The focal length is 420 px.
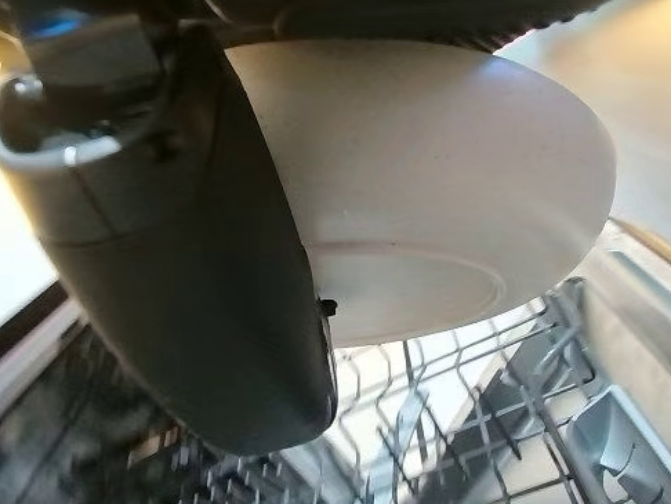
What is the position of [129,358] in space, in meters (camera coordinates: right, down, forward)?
(-0.033, 0.017, 0.067)

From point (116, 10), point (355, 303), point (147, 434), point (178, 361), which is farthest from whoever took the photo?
point (147, 434)

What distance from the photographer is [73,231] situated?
0.052 meters

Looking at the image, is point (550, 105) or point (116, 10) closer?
point (116, 10)

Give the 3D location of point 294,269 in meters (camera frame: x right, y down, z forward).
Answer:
(-0.007, 0.003, 0.069)

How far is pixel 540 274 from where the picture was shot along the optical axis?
0.389 ft

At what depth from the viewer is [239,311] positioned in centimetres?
6.3

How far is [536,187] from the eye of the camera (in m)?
0.097

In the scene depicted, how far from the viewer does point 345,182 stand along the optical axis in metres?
0.085

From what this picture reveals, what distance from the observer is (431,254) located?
0.102m

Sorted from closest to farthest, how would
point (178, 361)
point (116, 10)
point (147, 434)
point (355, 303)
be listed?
point (116, 10) → point (178, 361) → point (355, 303) → point (147, 434)

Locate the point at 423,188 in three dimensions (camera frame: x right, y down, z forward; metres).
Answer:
(0.018, -0.013, 0.088)

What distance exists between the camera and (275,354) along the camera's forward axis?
7.1cm

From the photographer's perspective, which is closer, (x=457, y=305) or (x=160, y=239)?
(x=160, y=239)

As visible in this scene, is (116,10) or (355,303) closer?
(116,10)

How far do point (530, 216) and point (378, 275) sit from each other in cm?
3.9

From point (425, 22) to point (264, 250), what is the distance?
0.041 m

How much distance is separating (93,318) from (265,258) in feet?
0.093

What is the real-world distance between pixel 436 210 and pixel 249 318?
4.9cm

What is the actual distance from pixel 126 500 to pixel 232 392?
15.63 inches

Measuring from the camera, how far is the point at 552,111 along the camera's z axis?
8.8 cm

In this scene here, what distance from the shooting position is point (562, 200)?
10.3 cm
